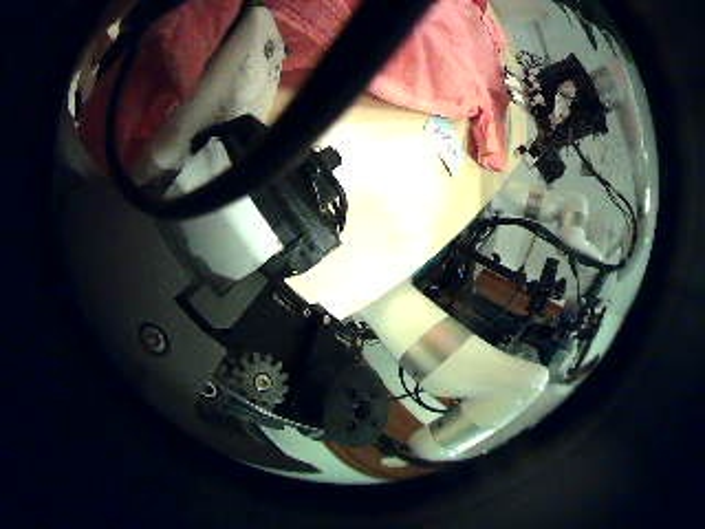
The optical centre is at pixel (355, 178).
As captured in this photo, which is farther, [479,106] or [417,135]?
[479,106]

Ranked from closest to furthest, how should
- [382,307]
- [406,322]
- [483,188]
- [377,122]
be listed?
[377,122], [406,322], [382,307], [483,188]

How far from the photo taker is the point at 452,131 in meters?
0.193

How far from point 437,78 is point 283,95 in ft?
0.541

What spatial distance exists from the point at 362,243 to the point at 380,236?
0.021 meters

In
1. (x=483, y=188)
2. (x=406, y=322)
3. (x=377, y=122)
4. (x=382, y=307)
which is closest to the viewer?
(x=377, y=122)

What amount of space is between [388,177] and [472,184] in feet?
0.640

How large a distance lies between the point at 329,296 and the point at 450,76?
294 mm

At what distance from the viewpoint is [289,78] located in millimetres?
96

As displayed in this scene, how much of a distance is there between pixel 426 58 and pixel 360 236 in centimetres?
20.0

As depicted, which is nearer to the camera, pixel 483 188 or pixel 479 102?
pixel 479 102

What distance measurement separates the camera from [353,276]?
0.530 feet

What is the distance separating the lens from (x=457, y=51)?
172 millimetres

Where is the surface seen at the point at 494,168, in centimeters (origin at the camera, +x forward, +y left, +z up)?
(25.3, -26.1, 1.9)

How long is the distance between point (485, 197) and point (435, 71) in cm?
28.7

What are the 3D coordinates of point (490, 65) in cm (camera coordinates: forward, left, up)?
(22.4, -26.7, 22.5)

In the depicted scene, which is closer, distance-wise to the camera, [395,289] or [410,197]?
[410,197]

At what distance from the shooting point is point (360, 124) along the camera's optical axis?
0.131 meters

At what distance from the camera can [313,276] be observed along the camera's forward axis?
0.456ft

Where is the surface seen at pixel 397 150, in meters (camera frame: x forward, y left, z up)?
(0.155, -0.040, 0.026)

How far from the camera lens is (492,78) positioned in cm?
22.9

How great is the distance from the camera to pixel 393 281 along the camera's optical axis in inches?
7.76

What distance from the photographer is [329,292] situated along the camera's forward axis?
0.496ft
